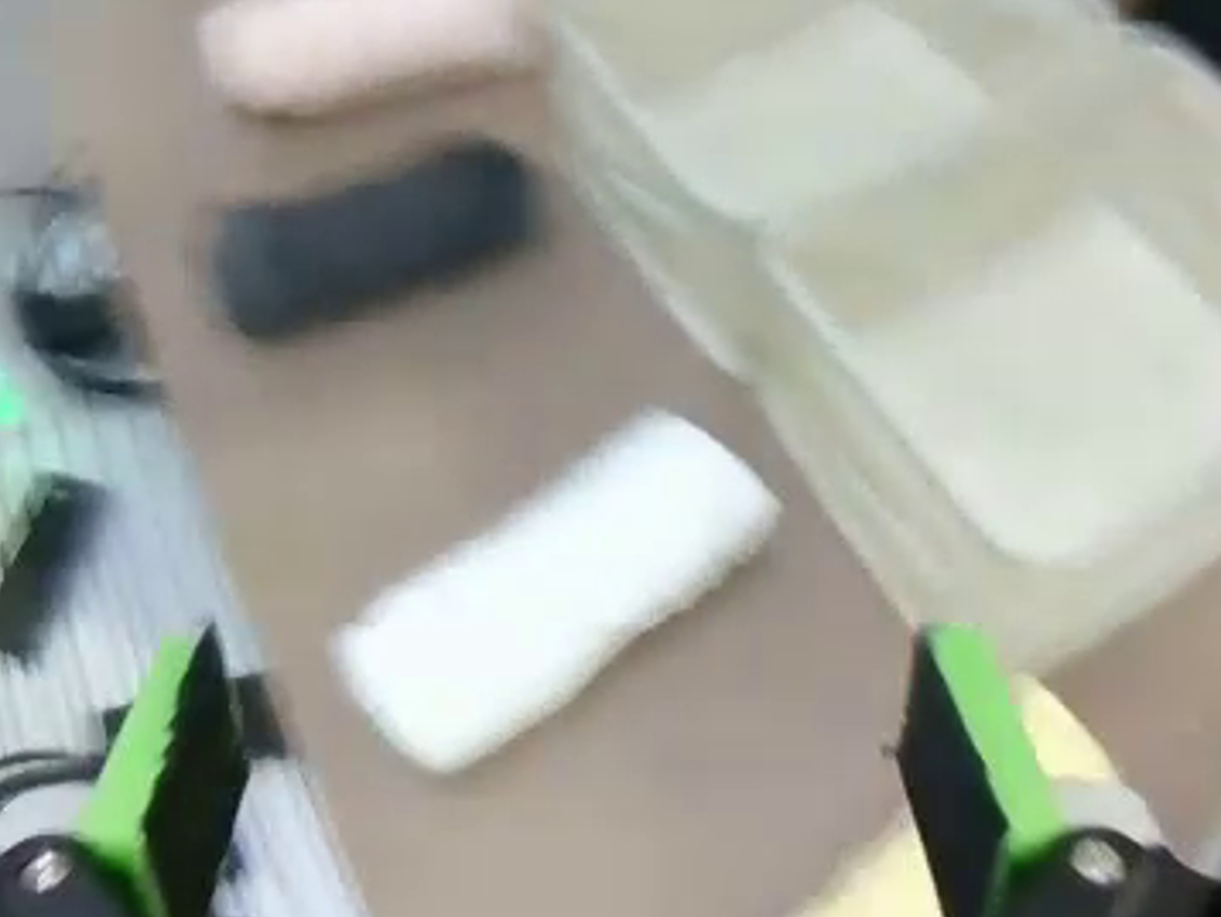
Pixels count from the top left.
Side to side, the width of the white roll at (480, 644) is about 8.4 cm.
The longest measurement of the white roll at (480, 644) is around 21.6 cm.
